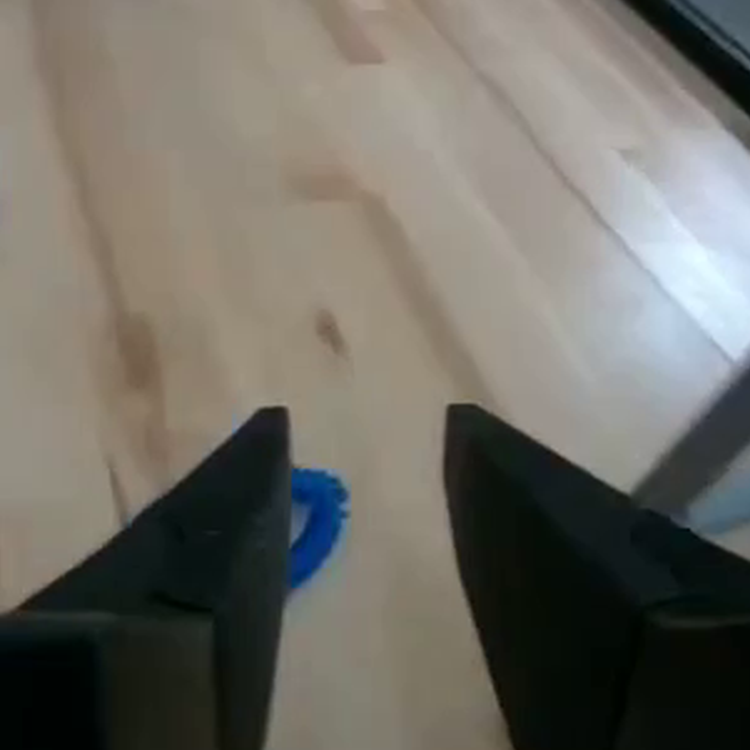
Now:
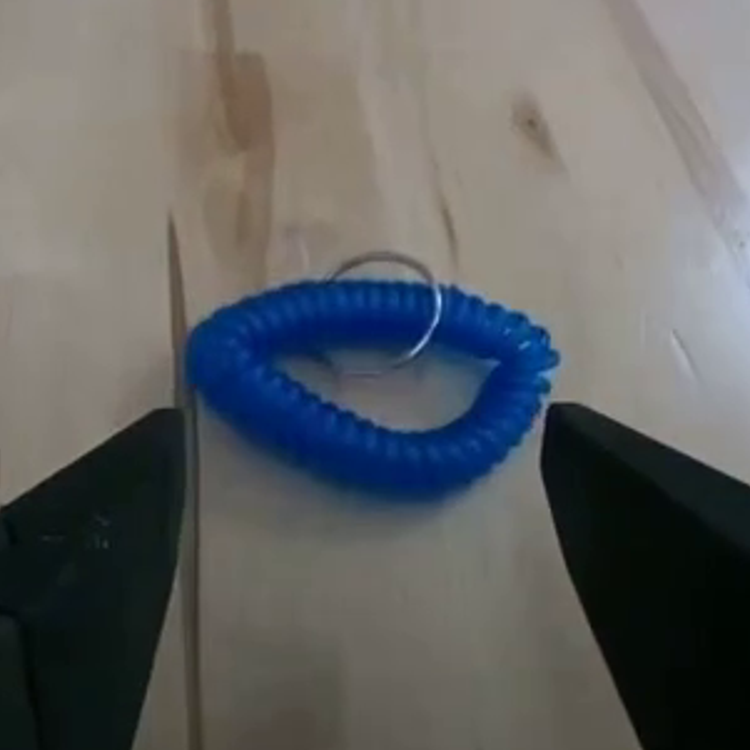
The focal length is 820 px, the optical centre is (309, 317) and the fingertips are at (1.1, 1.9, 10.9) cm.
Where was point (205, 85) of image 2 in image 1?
[109, 342]
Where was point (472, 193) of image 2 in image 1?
[294, 389]
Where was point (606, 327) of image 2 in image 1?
[383, 470]
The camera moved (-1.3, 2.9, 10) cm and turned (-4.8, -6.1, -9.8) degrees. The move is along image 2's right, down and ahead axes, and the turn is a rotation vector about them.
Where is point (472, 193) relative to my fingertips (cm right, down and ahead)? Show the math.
Match in image 1: (294, 389)
Lens distortion: small
Corrected for the turn = (294, 389) rotated by (4.8, 6.1, 9.8) degrees = (375, 324)
Shift in y = 324 - 193 = 131 px
Pixels from centre = 324 - 317 = 7 px
Depth = (focal length · move down - pixels from centre · move ahead) / shift = (820 · 2.9 - 7 · 10) / 131 = (2378 - 70) / 131 = 2308 / 131 = 17.6 cm
Right of the camera = (x - centre x) · depth / focal length = (472 - 309) · 17.6 / 820 = 3.5 cm
Down from the camera = (y - centre y) · depth / focal length = (193 - 317) · 17.6 / 820 = -2.7 cm
From the fingertips = (right, down, depth) - fingertips = (3.5, -2.7, 17.6) - (1.1, 1.9, 10.9) = (2.4, -4.6, 6.7) cm
Between the fingers? no
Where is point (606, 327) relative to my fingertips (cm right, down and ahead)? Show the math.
Match in image 1: (383, 470)
Lens distortion: small
Corrected for the turn = (383, 470) rotated by (4.8, 6.1, 9.8) degrees = (449, 419)
Shift in x = 449 - 606 = -157 px
Pixels from centre = 449 - 309 = 140 px
Depth = (focal length · move right - pixels from centre · move ahead) / shift = (820 · (-1.3) - 140 · 10) / (-157) = (-1066 - 1400) / (-157) = -2466 / (-157) = 15.7 cm
Right of the camera = (x - centre x) · depth / focal length = (606 - 309) · 15.7 / 820 = 5.7 cm
Down from the camera = (y - centre y) · depth / focal length = (327 - 317) · 15.7 / 820 = 0.2 cm
From the fingertips = (right, down, depth) - fingertips = (5.7, 0.2, 15.7) - (1.1, 1.9, 10.9) = (4.6, -1.7, 4.8) cm
Between the fingers? no
